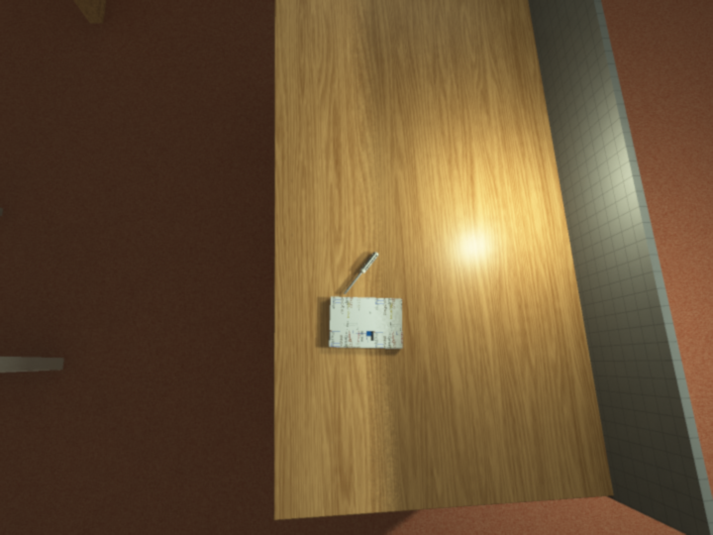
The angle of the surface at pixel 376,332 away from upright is 90°.
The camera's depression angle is 76°.
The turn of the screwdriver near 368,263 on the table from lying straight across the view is 53°.
